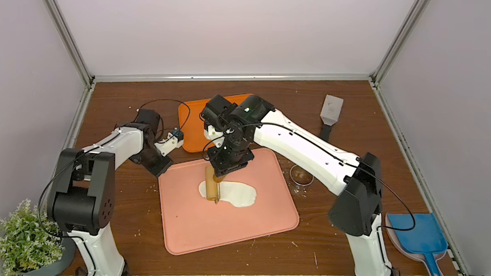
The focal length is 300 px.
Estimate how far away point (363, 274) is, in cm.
62.9
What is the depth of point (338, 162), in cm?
51.1
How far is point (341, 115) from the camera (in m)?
1.122
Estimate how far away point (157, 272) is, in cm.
79.9
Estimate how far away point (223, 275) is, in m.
0.782
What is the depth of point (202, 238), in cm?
83.8
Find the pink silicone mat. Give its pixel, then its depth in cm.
(183, 207), 90.1 cm
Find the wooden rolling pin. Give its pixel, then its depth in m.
(211, 189), 0.858 m
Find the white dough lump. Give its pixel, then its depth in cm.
(242, 195), 91.0 cm
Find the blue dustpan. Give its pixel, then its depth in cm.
(426, 241), 82.1 cm
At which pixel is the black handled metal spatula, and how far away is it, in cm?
(330, 114), 112.4 cm
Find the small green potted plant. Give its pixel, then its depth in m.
(24, 242), 0.674 m
